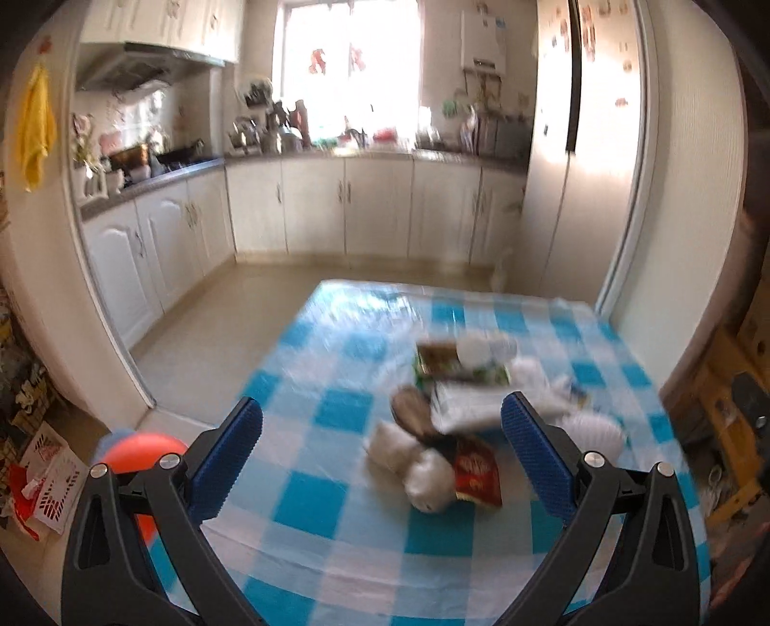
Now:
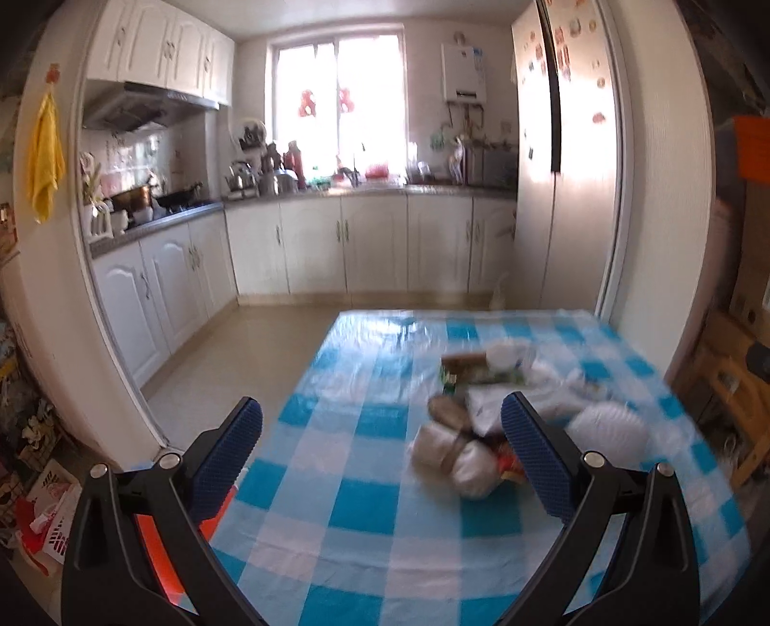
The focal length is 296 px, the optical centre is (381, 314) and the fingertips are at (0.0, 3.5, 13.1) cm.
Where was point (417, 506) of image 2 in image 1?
[363, 512]
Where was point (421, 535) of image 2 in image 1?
[363, 543]
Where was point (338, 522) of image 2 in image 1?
[281, 518]
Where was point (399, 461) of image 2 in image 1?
[353, 458]
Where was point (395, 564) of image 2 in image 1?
[332, 569]
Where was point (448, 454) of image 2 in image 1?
[405, 460]
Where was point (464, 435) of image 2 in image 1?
[421, 442]
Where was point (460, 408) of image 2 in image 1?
[424, 407]
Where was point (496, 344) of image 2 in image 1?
[473, 337]
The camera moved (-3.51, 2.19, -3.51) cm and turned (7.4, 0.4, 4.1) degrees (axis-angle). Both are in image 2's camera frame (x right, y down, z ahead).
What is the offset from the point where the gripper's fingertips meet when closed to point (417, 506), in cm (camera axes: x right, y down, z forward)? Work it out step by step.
Same point in image 1: (363, 512)
Lens distortion: large, but it has little effect on this depth
Without the rotation = (363, 512) rotated by (-7.4, -0.4, -4.1) degrees = (376, 574)
Disparity in y = 574 - 506 = 68 px
Pixels from centre = 574 - 314 = 260 px
Depth = (focal length * move down - pixels from centre * move ahead) / disparity = (296 * 2.19 - 260 * (-3.51)) / 68 = (648.24 - (-912.6)) / 68 = 1560.84 / 68 = 23.0 cm
Right of the camera ≈ 3.3 cm
Down from the camera ≈ 17.8 cm
From the fingertips = (right, down, depth) - fingertips = (3.3, 17.8, 23.0) - (0.0, 3.5, 13.1) = (3.3, 14.3, 9.9) cm
Is that point where the fingertips would close? no
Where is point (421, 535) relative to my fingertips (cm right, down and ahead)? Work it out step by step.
Same point in image 1: (363, 543)
Lens distortion: too large to triangulate
Depth ≈ 19.3 cm
Right of the camera ≈ 3.4 cm
Down from the camera ≈ 18.3 cm
From the fingertips = (right, down, depth) - fingertips = (3.4, 18.3, 19.3) - (0.0, 3.5, 13.1) = (3.4, 14.8, 6.2) cm
Is that point where the fingertips would close? no
